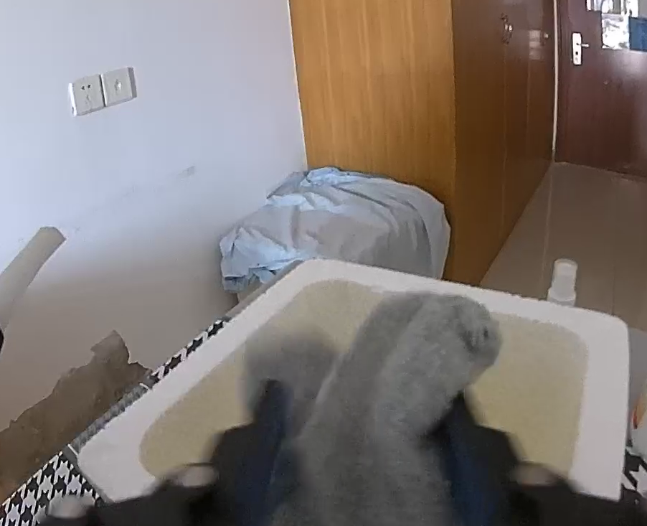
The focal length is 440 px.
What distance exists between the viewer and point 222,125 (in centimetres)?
127.7

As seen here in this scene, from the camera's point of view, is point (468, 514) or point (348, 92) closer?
point (468, 514)

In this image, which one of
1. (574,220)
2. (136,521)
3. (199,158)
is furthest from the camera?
(574,220)

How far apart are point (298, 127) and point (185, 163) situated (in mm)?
514

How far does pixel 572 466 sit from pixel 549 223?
2512 millimetres

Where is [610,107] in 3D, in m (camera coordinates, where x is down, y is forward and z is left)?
(-1.280, 2.809, -2.251)

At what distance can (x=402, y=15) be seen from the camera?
1.171 meters

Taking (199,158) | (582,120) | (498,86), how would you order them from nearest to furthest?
(199,158) → (498,86) → (582,120)

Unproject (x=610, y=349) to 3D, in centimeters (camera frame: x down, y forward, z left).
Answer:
(3.6, 15.4, -12.0)

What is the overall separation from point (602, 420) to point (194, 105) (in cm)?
126.3

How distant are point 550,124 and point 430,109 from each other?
2.291 metres

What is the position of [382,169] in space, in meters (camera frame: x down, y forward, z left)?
(-0.319, 1.472, -0.199)

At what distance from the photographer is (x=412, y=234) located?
126.8cm

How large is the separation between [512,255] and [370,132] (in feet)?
3.452

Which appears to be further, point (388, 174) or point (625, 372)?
point (388, 174)

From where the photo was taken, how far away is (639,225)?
2.155 meters

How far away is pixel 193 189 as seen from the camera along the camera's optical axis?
4.078 feet

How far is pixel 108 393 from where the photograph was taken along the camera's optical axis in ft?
3.501

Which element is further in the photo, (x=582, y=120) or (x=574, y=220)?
(x=582, y=120)

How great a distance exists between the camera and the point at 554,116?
313.0cm

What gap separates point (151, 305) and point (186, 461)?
1.129 meters

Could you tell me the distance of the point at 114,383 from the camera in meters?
1.083

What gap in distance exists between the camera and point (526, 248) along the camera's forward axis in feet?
6.828
